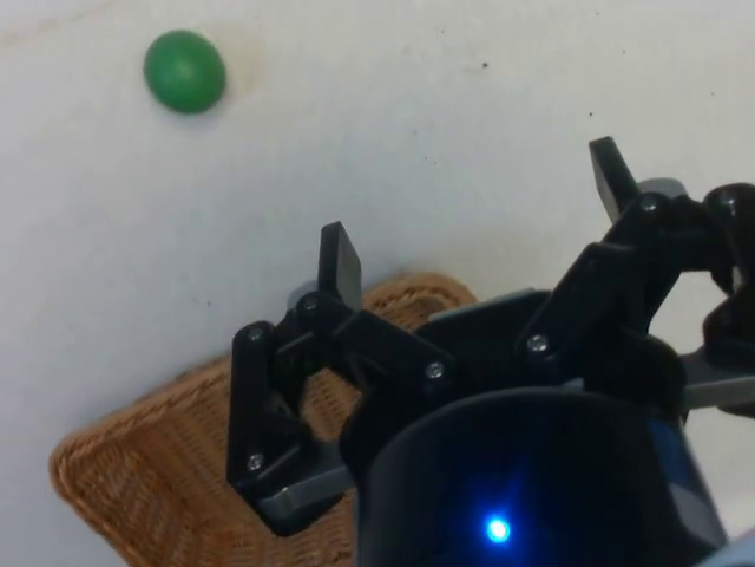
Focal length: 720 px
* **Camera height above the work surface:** 43.6 cm
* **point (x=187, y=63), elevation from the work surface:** 3.8 cm
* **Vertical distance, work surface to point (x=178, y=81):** 4.0 cm
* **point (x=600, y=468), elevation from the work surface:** 34.9 cm
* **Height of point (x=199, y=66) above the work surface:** 3.6 cm
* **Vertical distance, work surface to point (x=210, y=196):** 0.0 cm
